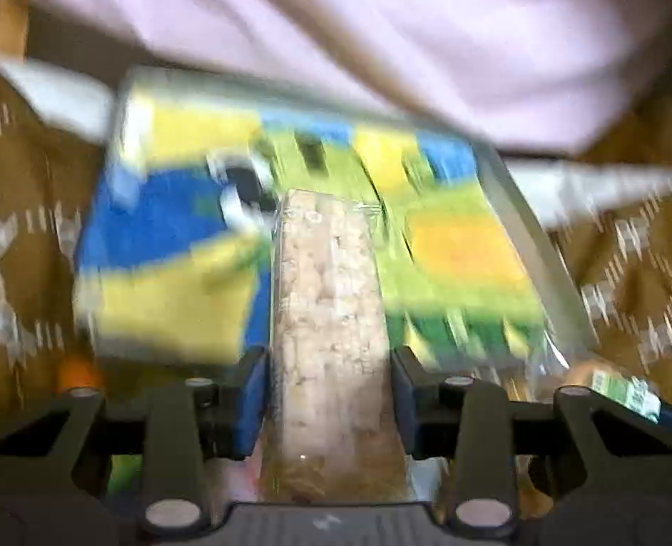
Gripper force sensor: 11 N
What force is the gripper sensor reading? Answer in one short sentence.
The gripper force sensor reads 11 N.
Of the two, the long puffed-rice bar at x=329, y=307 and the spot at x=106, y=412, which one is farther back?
the long puffed-rice bar at x=329, y=307
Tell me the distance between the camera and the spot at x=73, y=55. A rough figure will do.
376 millimetres
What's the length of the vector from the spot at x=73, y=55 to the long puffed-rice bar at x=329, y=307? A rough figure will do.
362 millimetres
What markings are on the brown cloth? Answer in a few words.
White crossed-line marks
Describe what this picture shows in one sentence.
A gripper holds a pale, bumpy bar in a clear wrapper above a tray with a colourful cartoon-like design, set on a brown patterned cloth.
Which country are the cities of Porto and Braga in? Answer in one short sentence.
Porto and Braga are in Portugal.
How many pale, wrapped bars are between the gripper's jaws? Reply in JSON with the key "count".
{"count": 1}
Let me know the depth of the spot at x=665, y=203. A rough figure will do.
440 millimetres
